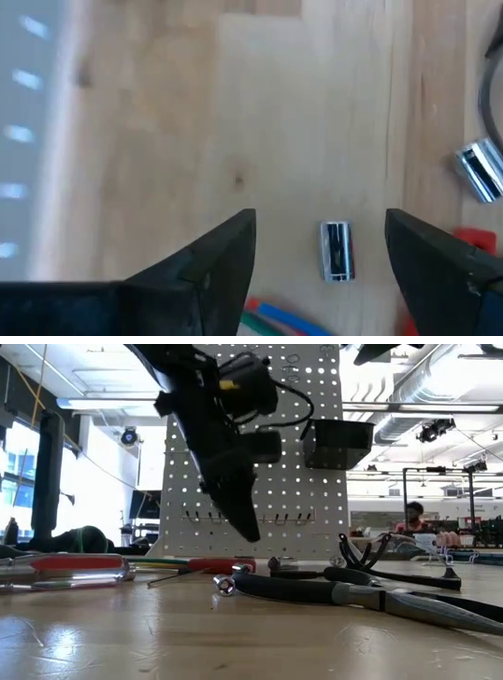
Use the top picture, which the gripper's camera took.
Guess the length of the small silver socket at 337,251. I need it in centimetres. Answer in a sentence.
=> Based on the photo, the length of the small silver socket at 337,251 is estimated at 2.8 cm.
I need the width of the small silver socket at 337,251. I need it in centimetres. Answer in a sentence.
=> The small silver socket at 337,251 is roughly 1.5 cm across.
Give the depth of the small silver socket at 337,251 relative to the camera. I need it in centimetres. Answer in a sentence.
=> The small silver socket at 337,251 appears at a camera distance of 14.2 cm.
